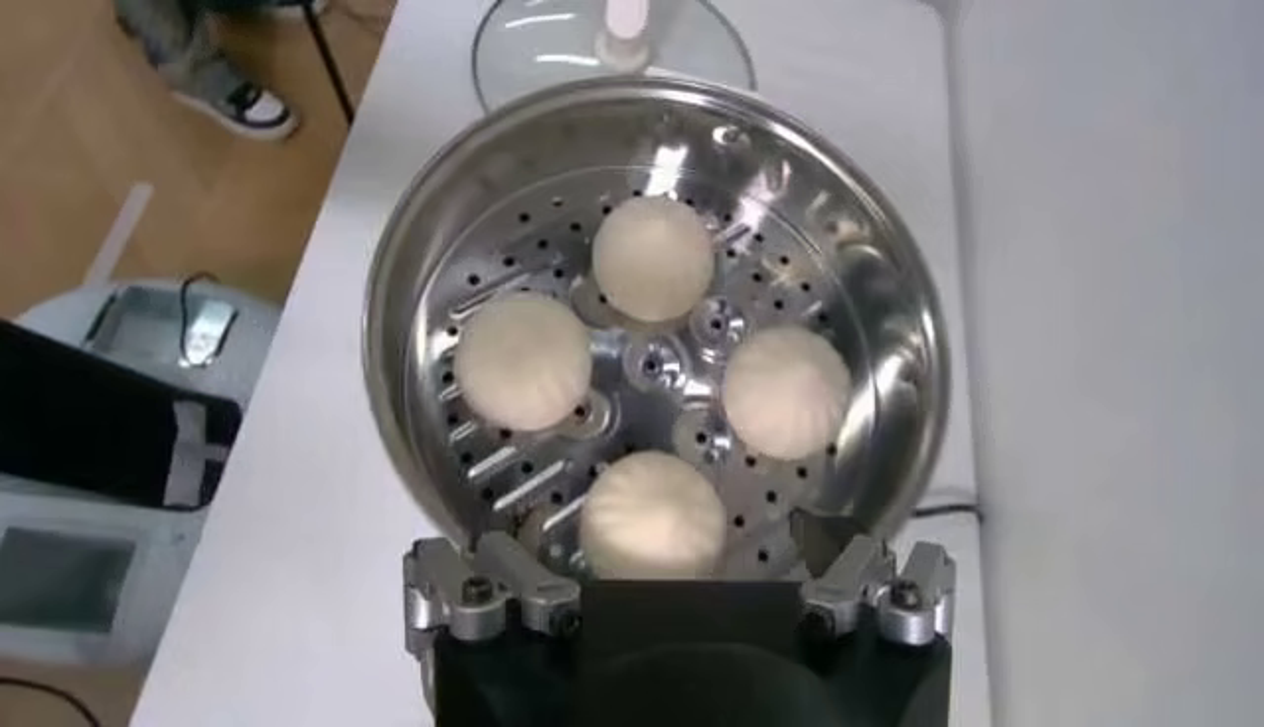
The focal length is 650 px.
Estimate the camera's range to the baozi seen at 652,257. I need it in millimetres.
The camera is 373 millimetres from the baozi seen at 652,257.

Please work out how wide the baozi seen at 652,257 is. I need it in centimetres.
Maybe 7.4 centimetres.

